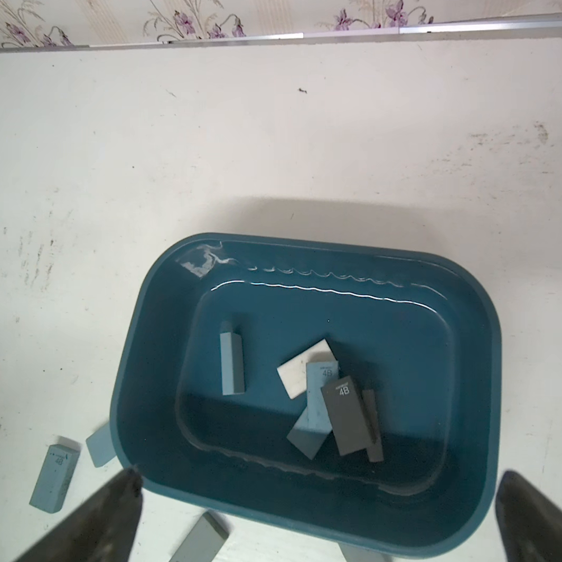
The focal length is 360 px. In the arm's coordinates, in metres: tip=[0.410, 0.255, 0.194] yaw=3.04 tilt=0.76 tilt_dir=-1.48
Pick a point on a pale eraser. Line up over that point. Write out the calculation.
Pale eraser: at (292, 371)
Where the gripper would land: (351, 436)
Gap right in the image ≈ -0.048 m
Gap up in the image ≈ 0.042 m
Image right, in the arm's axes = (cos(yaw), sin(yaw)) = (cos(3.04), sin(3.04)) = (-0.995, 0.101)
Image up, in the arm's axes = (-sin(yaw), cos(yaw)) = (-0.101, -0.995)
Move = gap right * image right + gap up * image up = -0.048 * (-0.995, 0.101) + 0.042 * (-0.101, -0.995) = (0.044, -0.047) m
Goal = tip + move = (0.410, 0.255) + (0.044, -0.047) = (0.454, 0.208) m
Distance to move = sqrt(0.044^2 + (-0.047)^2) = 0.064 m
Already lined up (within 0.02 m)? 0.064 >= 0.02, so no
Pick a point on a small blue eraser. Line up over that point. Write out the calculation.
Small blue eraser: at (63, 456)
Where the gripper would land: (351, 436)
Gap right in the image ≈ -0.246 m
Gap up in the image ≈ -0.024 m
Image right, in the arm's axes = (cos(yaw), sin(yaw)) = (cos(3.04), sin(3.04)) = (-0.995, 0.101)
Image up, in the arm's axes = (-sin(yaw), cos(yaw)) = (-0.101, -0.995)
Move = gap right * image right + gap up * image up = -0.246 * (-0.995, 0.101) + (-0.024) * (-0.101, -0.995) = (0.247, -0.001) m
Goal = tip + move = (0.410, 0.255) + (0.247, -0.001) = (0.657, 0.254) m
Distance to move = sqrt(0.247^2 + (-0.001)^2) = 0.247 m
Already lined up (within 0.02 m)? 0.247 >= 0.02, so no
